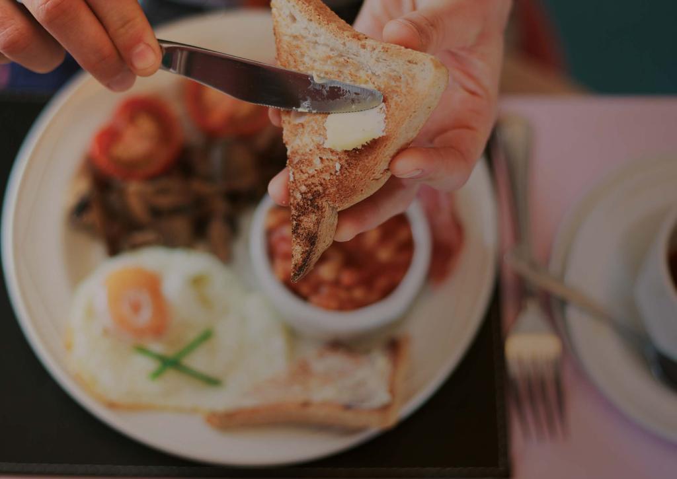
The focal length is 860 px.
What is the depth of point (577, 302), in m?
0.465
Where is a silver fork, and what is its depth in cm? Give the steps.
Position in the image: (530, 318)
Opposite edges: (511, 115), (543, 438)
Apparent span = sqrt((543 - 511)**2 + (438 - 115)**2) = 325 px
Physical span ~ 17.6 cm
Distance from the camera = focal length * physical span / apparent span = 860 * 17.6 / 325 = 46.6 cm
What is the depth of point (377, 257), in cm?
47.2
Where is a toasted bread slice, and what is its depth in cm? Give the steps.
Position in the image: (330, 390)
Opposite edges: (206, 419), (402, 374)
Apparent span = sqrt((402 - 206)**2 + (419 - 374)**2) = 201 px
Physical span ~ 10.8 cm
Distance from the camera = focal length * physical span / apparent span = 860 * 10.8 / 201 = 46.2 cm
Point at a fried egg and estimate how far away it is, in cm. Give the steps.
Position in the image: (166, 328)
Opposite edges: (68, 322), (287, 344)
Apparent span = sqrt((287 - 68)**2 + (344 - 322)**2) = 220 px
Physical span ~ 12.3 cm
Distance from the camera = focal length * physical span / apparent span = 860 * 12.3 / 220 = 48.1 cm
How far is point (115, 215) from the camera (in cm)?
50.8
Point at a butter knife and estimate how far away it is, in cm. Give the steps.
Position in the image: (265, 82)
Opposite edges: (162, 57), (379, 104)
Apparent span = sqrt((379 - 162)**2 + (104 - 57)**2) = 222 px
Physical span ~ 9.8 cm
Distance from the camera = focal length * physical span / apparent span = 860 * 9.8 / 222 = 38.0 cm
